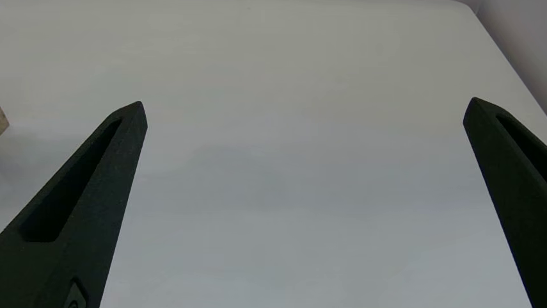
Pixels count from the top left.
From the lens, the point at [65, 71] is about forty-eight centimetres away.
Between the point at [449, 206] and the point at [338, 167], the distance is ten centimetres.
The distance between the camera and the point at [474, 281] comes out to thirty-two centimetres.
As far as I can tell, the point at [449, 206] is thirty-eight centimetres from the camera.
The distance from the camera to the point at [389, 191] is thirty-eight centimetres.
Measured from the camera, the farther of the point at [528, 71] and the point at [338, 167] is the point at [528, 71].
